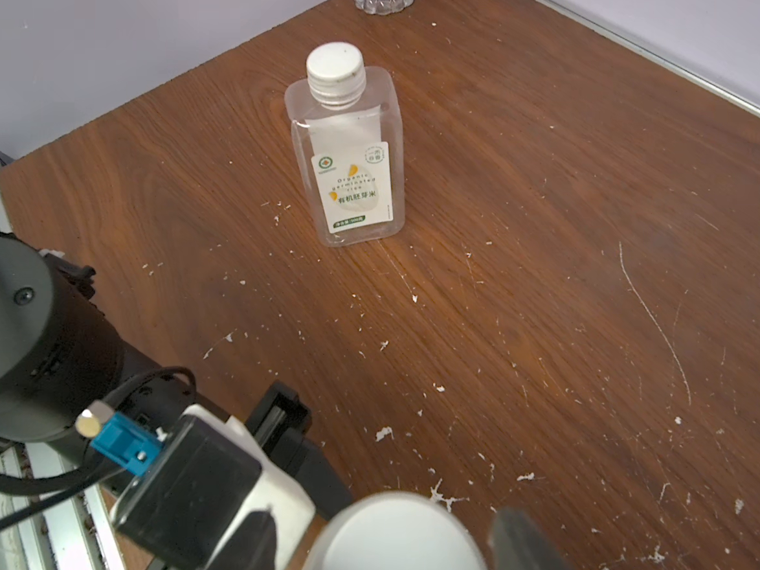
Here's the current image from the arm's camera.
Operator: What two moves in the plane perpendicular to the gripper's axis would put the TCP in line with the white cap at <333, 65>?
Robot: Left: 2.5 centimeters, up: 8.1 centimeters.
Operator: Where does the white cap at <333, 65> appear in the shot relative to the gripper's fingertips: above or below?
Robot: Above.
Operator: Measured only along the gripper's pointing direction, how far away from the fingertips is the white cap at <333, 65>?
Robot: About 26.6 centimeters.
